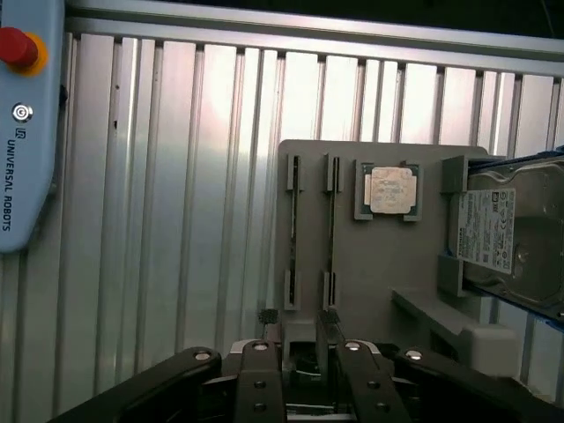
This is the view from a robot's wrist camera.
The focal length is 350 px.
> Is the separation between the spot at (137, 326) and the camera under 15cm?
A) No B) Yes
A
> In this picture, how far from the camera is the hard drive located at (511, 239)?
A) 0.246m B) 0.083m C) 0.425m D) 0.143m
A
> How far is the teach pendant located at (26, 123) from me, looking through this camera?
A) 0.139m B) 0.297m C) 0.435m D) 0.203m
B
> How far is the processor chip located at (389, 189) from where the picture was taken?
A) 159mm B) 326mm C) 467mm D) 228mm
B
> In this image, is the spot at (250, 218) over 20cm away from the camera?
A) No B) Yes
B
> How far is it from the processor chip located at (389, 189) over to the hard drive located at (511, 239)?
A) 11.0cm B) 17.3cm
A
